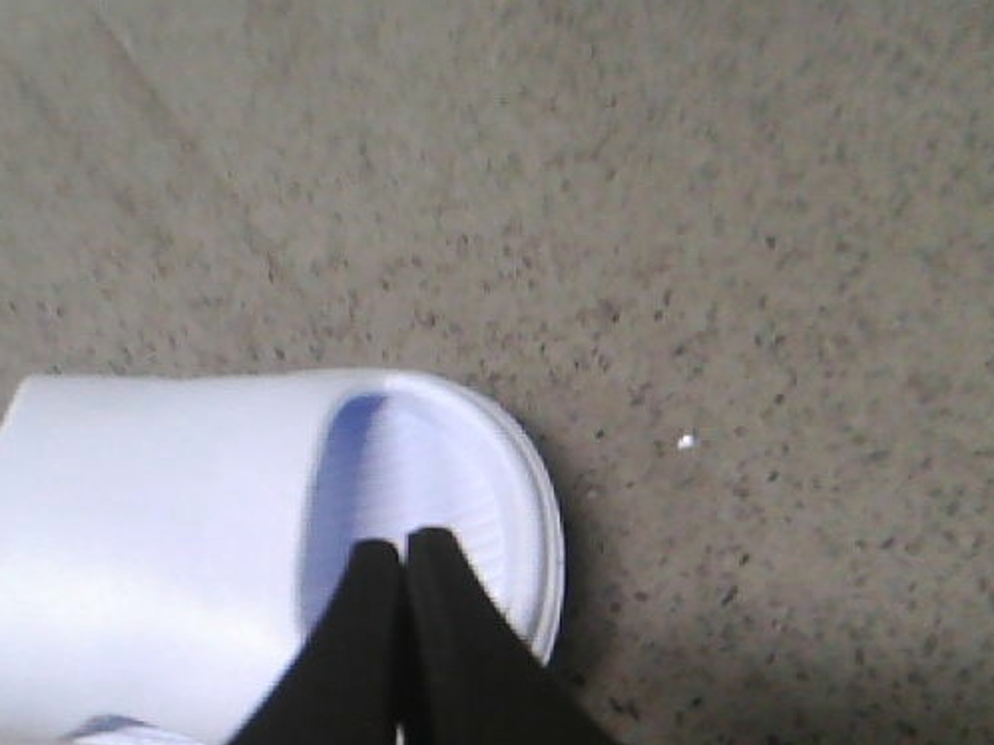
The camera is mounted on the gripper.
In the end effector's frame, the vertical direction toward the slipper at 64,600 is down.
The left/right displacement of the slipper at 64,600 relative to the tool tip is 6.8 centimeters to the left.
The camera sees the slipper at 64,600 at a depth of 19.7 centimeters.
